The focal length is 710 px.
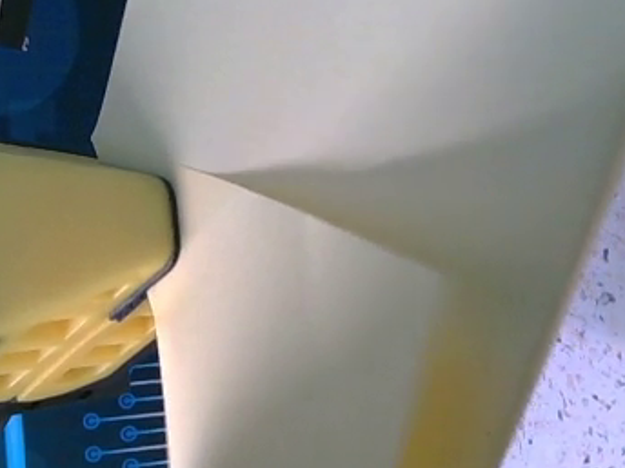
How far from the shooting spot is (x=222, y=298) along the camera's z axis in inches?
4.05

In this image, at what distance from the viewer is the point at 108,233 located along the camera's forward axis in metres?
0.115

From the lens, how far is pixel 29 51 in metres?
0.715

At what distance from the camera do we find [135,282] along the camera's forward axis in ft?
0.385

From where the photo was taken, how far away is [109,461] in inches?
29.34

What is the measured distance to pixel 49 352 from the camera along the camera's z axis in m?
0.130

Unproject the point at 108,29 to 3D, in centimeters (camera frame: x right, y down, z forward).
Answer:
(-21.5, -21.4, 74.0)

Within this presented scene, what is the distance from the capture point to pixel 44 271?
113mm

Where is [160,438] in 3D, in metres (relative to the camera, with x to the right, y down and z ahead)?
(-0.167, 0.225, 0.763)

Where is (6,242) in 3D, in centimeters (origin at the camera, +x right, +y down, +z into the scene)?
(-5.0, 0.1, 11.3)

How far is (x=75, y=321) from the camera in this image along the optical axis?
0.404 feet

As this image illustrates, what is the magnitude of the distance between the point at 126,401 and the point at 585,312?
631 millimetres

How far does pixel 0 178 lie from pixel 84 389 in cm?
6.7

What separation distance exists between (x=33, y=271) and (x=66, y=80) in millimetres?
670

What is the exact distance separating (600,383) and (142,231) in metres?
0.144

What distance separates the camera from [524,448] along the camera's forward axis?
236 mm
